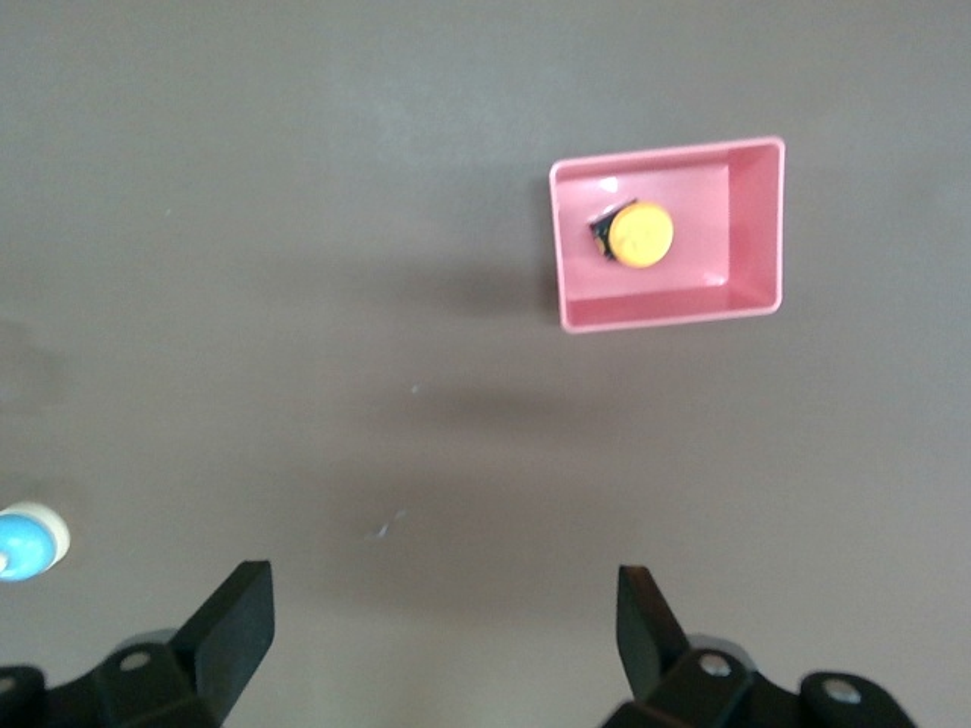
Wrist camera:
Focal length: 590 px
Input: To get the pink bin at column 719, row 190 straight ahead of the gripper, up or down in its camera view? Reply in plain English.
Output: For the jaws to point directly at the pink bin, the camera frame direction is up.
Input: hmm, the yellow button... left of my hand or right? Reply in plain English.
Output: Measured against the claw, the yellow button lies right.
Input: How much should the hand move up or down, in its own frame, to line up with the yellow button (mm)? Roughly is fine. Reply in plain English.
Output: In the eye-in-hand camera, the up/down gap between the gripper's aim and the yellow button is 121 mm up.
Input: Work out how far the yellow button is from the camera's viewpoint. In mm, please. Roughly is fine. Reply in plain English.
Output: The yellow button lies at roughly 359 mm from the camera.
Input: How far past the fingertips, in the pointing direction, is the pink bin (mm)? Roughly is fine. Reply in plain English.
Output: Ignoring sideways offset, the pink bin is ahead of the fingertips along the gripper's pointing direction by 283 mm.
